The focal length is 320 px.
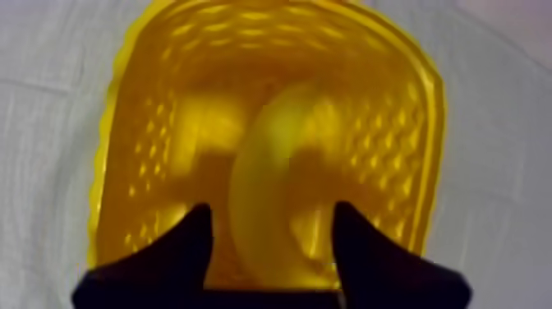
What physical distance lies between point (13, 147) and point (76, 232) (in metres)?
0.098

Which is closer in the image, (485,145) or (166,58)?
(166,58)

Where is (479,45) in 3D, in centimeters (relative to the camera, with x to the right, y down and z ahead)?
(21.9, -12.4, 29.6)

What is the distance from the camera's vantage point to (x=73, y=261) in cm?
22.1

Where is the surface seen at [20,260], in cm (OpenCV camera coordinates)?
(-24.5, 9.7, 20.8)

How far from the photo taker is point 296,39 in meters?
0.190

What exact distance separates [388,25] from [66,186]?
0.880 feet

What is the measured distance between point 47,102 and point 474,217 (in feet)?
1.412

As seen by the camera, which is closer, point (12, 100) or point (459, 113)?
point (12, 100)

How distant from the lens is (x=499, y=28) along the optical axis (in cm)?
29.6

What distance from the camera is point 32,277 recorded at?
21.1cm

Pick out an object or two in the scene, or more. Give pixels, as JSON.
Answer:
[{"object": "yellow basket", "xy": [135, 123]}, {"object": "yellow banana", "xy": [275, 181]}]

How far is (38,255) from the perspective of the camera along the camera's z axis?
213 millimetres

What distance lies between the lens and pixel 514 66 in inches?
12.13

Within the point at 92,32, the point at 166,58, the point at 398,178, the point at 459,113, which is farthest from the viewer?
the point at 459,113

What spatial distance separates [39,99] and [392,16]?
0.333 meters

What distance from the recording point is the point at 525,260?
320 mm

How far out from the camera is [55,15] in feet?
0.698
